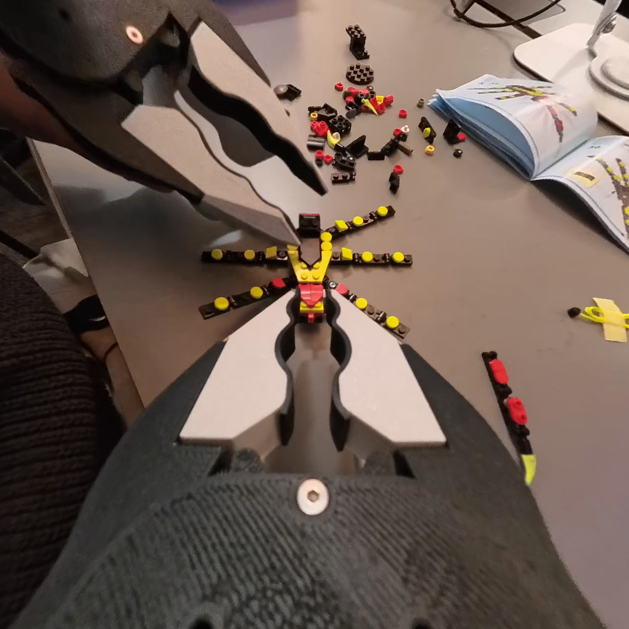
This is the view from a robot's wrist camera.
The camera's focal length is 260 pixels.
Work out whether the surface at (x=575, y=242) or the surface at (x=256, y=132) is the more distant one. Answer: The surface at (x=575, y=242).
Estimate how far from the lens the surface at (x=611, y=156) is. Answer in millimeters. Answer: 243 mm.
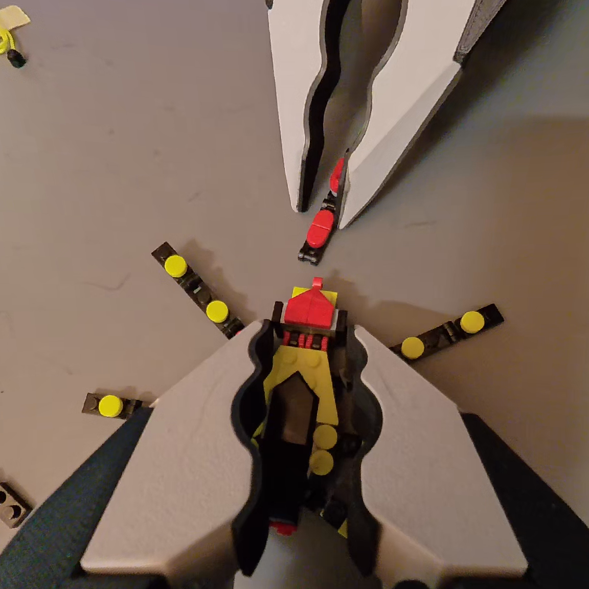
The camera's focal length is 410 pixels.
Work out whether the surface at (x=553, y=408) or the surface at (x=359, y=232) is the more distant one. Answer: The surface at (x=359, y=232).
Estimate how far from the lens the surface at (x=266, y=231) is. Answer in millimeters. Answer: 183 mm.
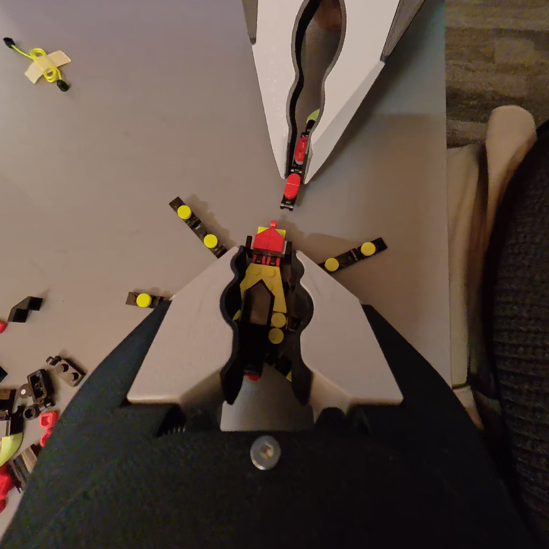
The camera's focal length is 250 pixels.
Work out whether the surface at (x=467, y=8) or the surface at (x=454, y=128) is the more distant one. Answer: The surface at (x=467, y=8).
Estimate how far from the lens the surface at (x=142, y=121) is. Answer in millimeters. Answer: 189 mm.
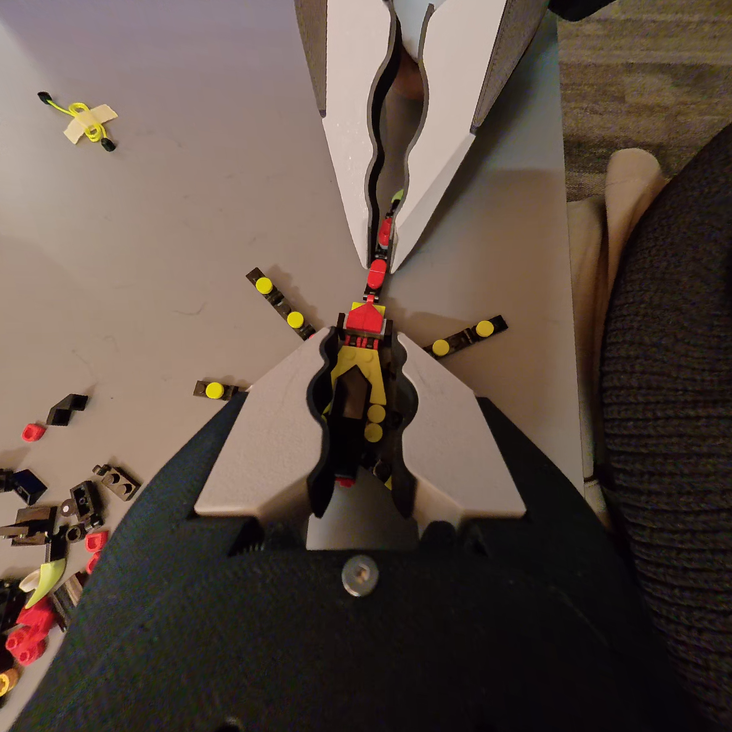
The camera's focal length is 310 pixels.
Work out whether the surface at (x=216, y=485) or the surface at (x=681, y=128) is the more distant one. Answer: The surface at (x=681, y=128).
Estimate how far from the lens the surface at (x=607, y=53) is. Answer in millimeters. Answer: 1139 mm.
